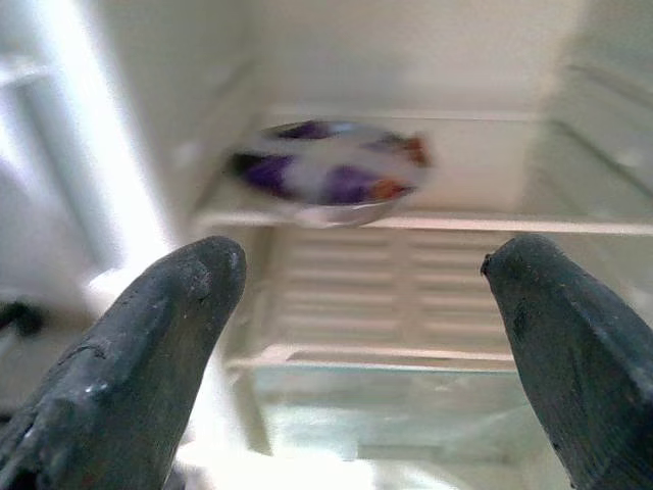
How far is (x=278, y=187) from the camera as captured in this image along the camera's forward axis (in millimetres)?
273

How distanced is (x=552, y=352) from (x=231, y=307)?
0.223 feet

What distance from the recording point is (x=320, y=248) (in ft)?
1.670

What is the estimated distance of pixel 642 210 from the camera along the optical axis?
355 mm

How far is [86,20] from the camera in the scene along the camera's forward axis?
0.562ft

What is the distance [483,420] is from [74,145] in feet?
1.477

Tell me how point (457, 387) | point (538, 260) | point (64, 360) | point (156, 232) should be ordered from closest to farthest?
point (64, 360) < point (538, 260) < point (156, 232) < point (457, 387)

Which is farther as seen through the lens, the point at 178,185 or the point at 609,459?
the point at 178,185

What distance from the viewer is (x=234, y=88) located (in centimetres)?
36.1

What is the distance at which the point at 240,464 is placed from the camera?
472mm

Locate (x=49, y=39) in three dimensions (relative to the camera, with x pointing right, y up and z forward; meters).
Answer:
(-0.105, 0.077, 0.156)

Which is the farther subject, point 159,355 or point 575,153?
point 575,153

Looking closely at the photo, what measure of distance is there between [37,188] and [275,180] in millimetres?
138

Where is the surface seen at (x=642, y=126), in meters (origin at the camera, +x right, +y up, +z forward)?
(0.279, 0.101, 0.356)

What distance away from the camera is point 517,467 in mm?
507

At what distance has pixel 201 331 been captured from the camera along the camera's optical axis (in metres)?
0.080

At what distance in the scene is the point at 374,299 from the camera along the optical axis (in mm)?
445

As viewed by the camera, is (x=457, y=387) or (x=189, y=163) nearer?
(x=189, y=163)

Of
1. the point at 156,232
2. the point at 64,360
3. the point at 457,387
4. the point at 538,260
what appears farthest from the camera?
the point at 457,387

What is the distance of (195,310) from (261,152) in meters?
0.244

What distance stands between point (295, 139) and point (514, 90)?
0.935 ft

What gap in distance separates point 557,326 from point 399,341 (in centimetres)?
34.3

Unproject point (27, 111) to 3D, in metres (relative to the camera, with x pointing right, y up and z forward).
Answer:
(-0.114, 0.049, 0.156)
